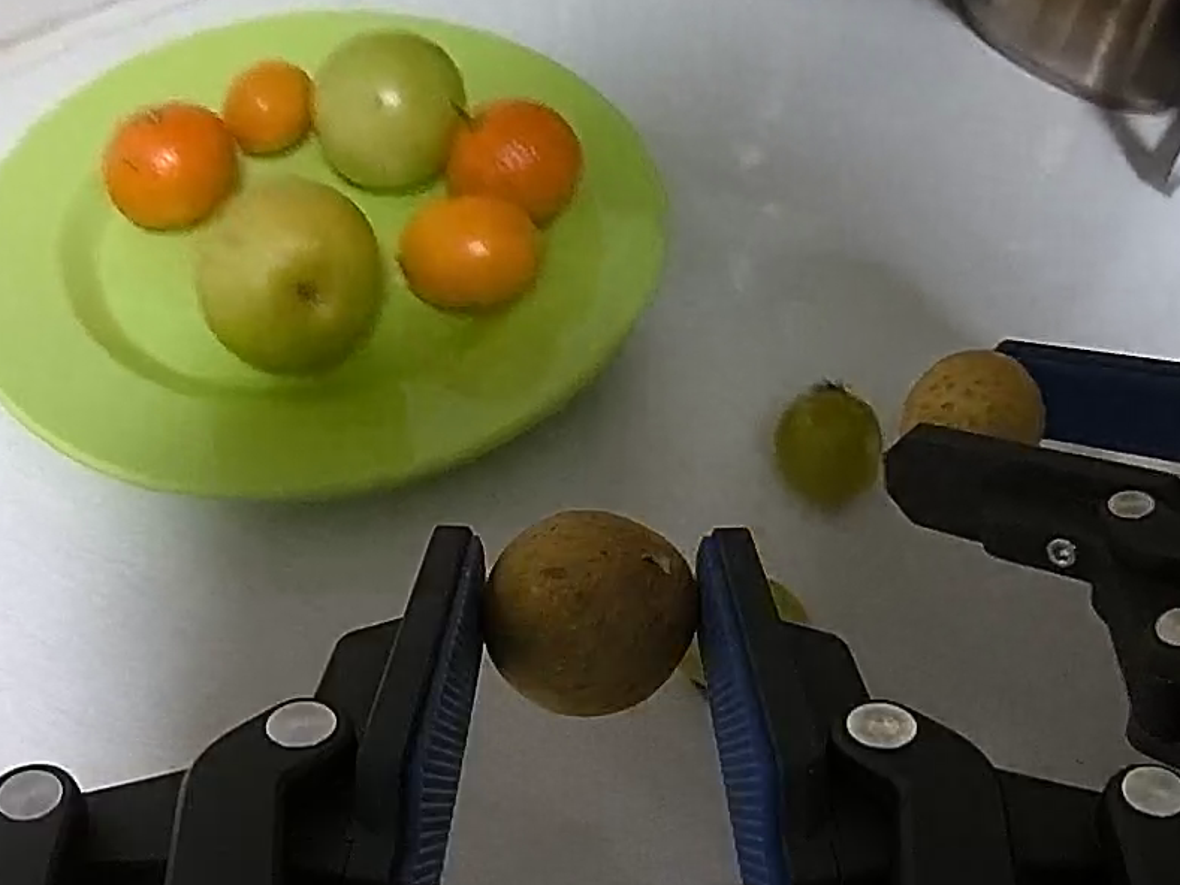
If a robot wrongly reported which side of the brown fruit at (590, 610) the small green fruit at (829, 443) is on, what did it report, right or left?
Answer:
left
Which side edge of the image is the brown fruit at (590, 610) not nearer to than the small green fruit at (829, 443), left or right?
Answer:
right
